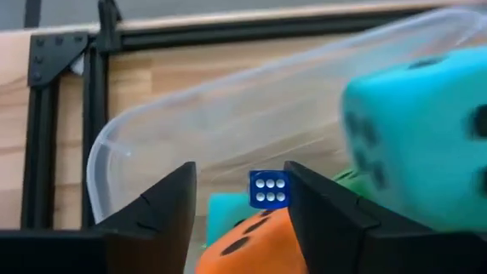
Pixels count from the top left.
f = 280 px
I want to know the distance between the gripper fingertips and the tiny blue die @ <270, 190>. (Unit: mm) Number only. 14
